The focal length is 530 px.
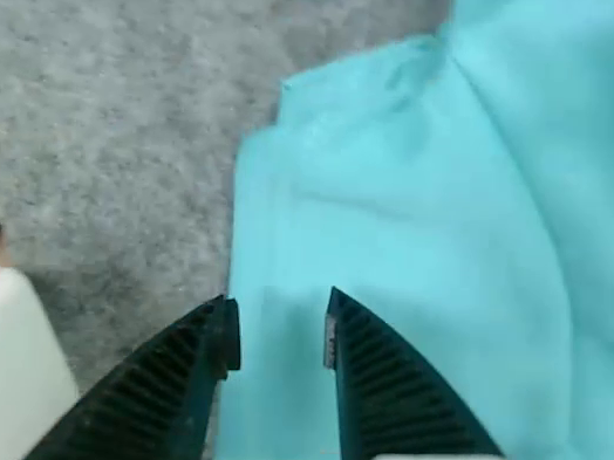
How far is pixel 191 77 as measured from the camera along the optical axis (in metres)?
0.119

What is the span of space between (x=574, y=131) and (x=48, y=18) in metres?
0.117

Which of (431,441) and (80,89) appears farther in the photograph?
(80,89)

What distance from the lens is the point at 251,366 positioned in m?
0.152

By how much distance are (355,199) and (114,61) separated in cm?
6.4

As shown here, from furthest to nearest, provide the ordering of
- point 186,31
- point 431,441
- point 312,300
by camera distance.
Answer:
point 312,300
point 186,31
point 431,441

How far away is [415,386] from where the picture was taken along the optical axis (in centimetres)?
9.7

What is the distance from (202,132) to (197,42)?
0.020 meters

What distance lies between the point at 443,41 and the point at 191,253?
0.258 feet

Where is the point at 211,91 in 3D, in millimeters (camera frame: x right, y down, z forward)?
(-22, -31, 120)

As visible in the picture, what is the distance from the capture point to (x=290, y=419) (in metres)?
0.159

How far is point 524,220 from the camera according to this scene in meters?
0.132

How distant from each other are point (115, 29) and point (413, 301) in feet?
0.314

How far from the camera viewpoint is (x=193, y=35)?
0.377 ft

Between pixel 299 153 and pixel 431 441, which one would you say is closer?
pixel 431 441

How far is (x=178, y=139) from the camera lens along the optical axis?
125mm

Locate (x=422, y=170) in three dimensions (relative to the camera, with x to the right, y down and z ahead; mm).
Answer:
(27, -14, 129)

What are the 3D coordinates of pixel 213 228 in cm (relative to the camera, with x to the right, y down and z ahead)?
(-2.4, 0.0, 13.6)

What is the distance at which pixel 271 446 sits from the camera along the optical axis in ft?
0.542

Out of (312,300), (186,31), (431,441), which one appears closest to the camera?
(431,441)

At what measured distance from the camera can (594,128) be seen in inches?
4.72

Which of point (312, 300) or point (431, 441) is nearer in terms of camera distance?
point (431, 441)

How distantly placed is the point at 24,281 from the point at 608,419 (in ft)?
0.514
